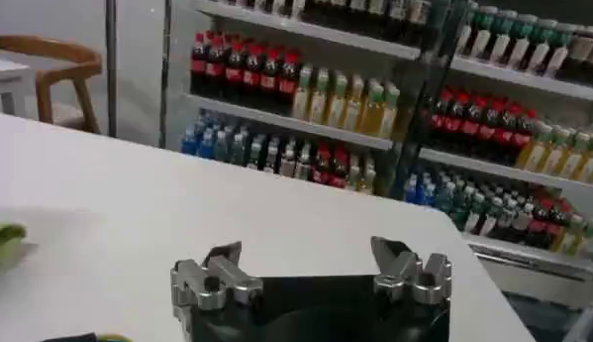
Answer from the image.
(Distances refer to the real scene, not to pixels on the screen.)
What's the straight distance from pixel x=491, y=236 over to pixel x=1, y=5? Straight line: 2863 mm.
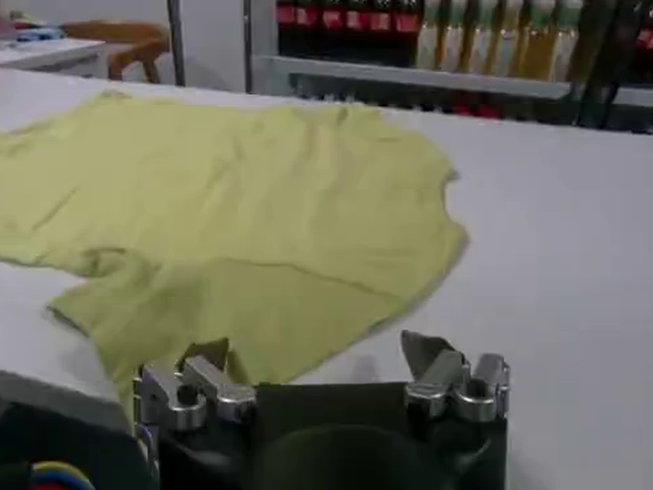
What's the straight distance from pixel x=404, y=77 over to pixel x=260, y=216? Straight line: 1095 mm.
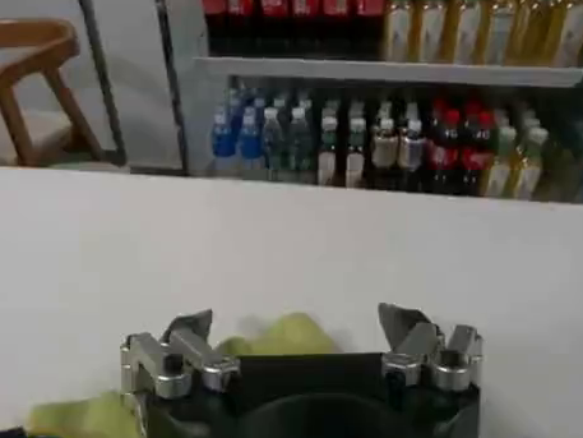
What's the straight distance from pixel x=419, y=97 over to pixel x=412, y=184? Straight line: 257 mm.
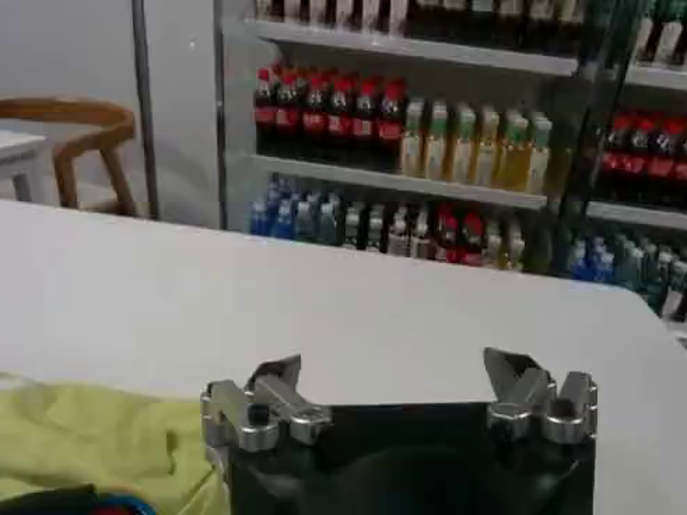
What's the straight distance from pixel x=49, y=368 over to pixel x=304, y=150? Straight line: 1079 mm.
